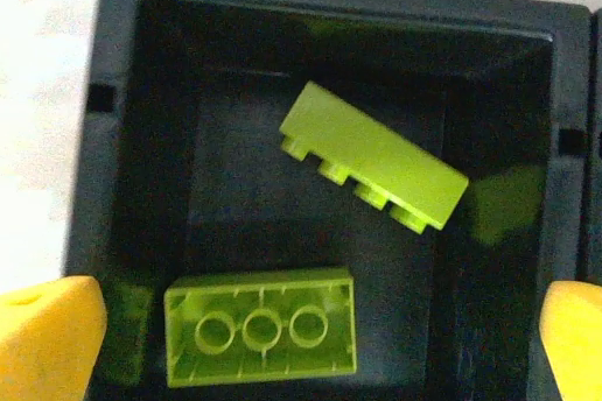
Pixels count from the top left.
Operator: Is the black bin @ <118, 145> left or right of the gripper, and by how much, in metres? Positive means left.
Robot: 0.047
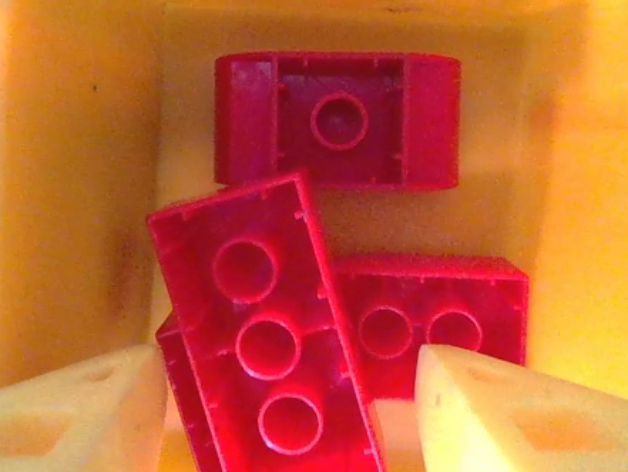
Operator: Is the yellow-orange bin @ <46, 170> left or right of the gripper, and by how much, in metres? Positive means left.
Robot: 0.039
